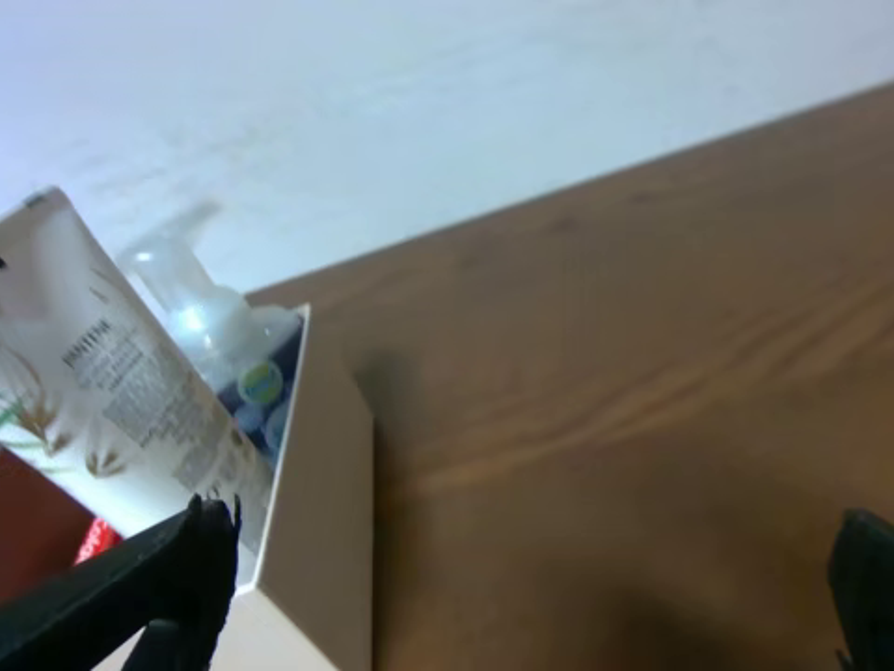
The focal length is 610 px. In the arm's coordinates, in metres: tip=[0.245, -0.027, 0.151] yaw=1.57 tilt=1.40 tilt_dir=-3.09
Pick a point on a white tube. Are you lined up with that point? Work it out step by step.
White tube: at (71, 379)
Where the gripper would land if lowered vertically: below the picture
Gap right in the picture ≈ -0.143 m
Gap up in the picture ≈ 0.084 m
Picture right, in the arm's axes = (cos(yaw), sin(yaw)) = (cos(1.57), sin(1.57)) = (0.001, 1.000)
Picture up, in the arm's axes = (-sin(yaw), cos(yaw)) = (-1.000, 0.001)
Move = gap right * picture right + gap up * picture up = -0.143 * (0.001, 1.000) + 0.084 * (-1.000, 0.001) = (-0.084, -0.143) m
Target = tip + move = (0.245, -0.027) + (-0.084, -0.143) = (0.161, -0.170) m
Length of the move = sqrt((-0.084)^2 + (-0.143)^2) = 0.166 m
Lined up (within 0.02 m)? 0.166 >= 0.02, so no
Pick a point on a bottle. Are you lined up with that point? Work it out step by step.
Bottle: at (235, 338)
Where the gripper would land if lowered vertically: below the picture
Gap right in the picture ≈ -0.168 m
Gap up in the picture ≈ 0.186 m
Picture right, in the arm's axes = (cos(yaw), sin(yaw)) = (cos(1.57), sin(1.57)) = (0.001, 1.000)
Picture up, in the arm's axes = (-sin(yaw), cos(yaw)) = (-1.000, 0.001)
Move = gap right * picture right + gap up * picture up = -0.168 * (0.001, 1.000) + 0.186 * (-1.000, 0.001) = (-0.186, -0.168) m
Target = tip + move = (0.245, -0.027) + (-0.186, -0.168) = (0.059, -0.195) m
Length of the move = sqrt((-0.186)^2 + (-0.168)^2) = 0.251 m
Lined up (within 0.02 m)? 0.251 >= 0.02, so no
